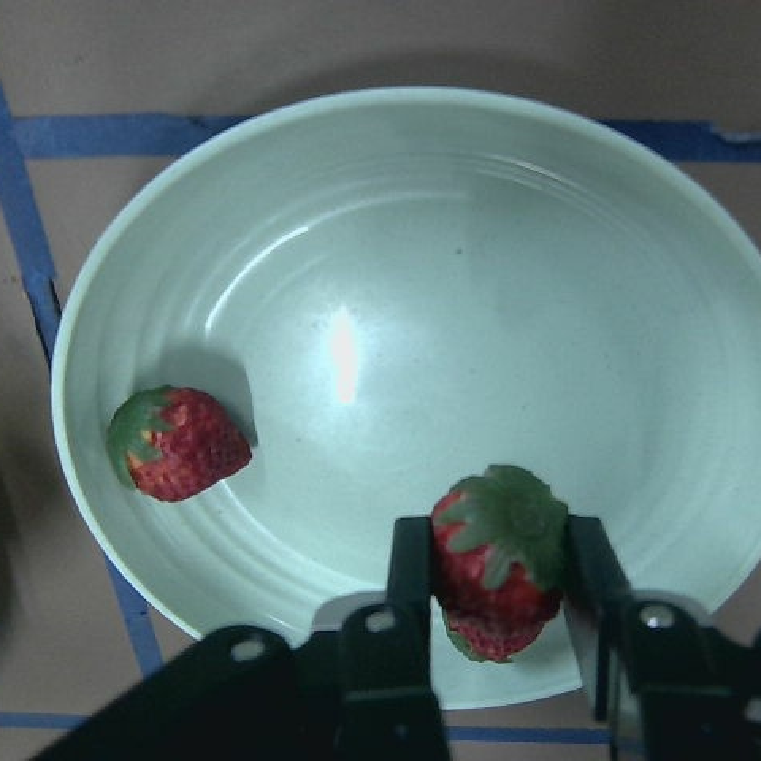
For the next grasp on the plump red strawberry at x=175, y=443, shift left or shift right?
left
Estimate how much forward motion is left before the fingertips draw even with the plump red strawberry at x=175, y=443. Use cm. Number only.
3.5
